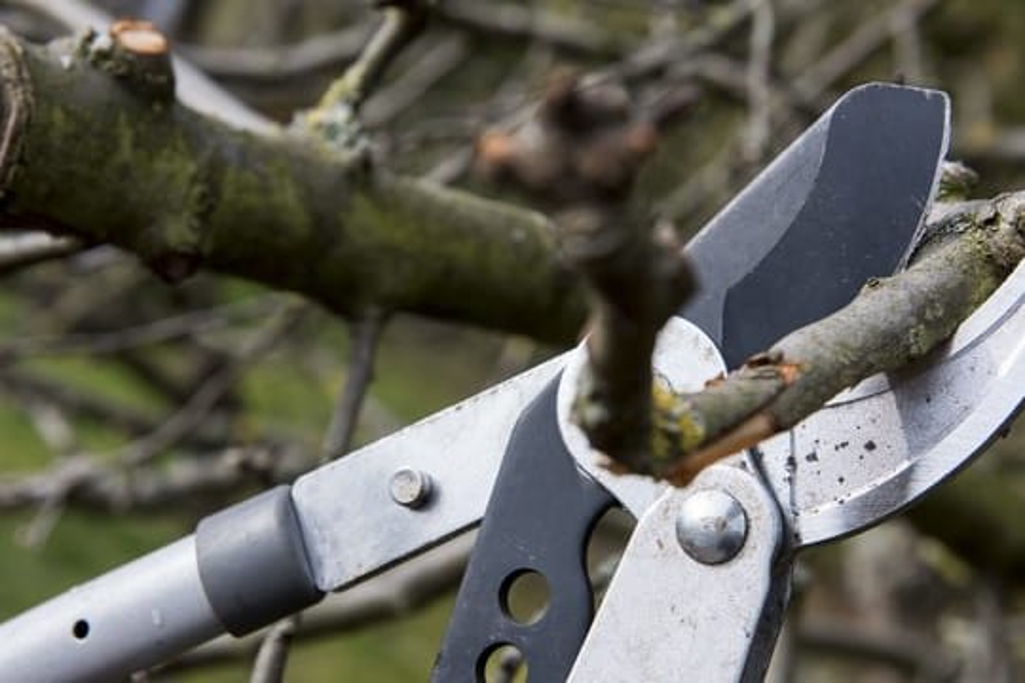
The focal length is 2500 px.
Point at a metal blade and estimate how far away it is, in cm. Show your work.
Pixel: (820, 217)
Edge pixels: (707, 331), (942, 95)
Apparent span = √((942 − 707)² + (331 − 95)²) = 333 px
Real span ≈ 8.5 cm
Depth = focal length × real span / apparent span = 2500 × 8.5 / 333 = 63.8 cm
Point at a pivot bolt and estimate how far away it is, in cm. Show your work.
Pixel: (712, 526)
Edge pixels: (703, 492), (720, 562)
Apparent span = √((720 − 703)² + (562 − 492)²) = 72 px
Real span ≈ 1.8 cm
Depth = focal length × real span / apparent span = 2500 × 1.8 / 72 = 62.5 cm
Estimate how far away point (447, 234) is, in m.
0.852
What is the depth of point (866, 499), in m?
0.603
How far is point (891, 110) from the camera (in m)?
0.639
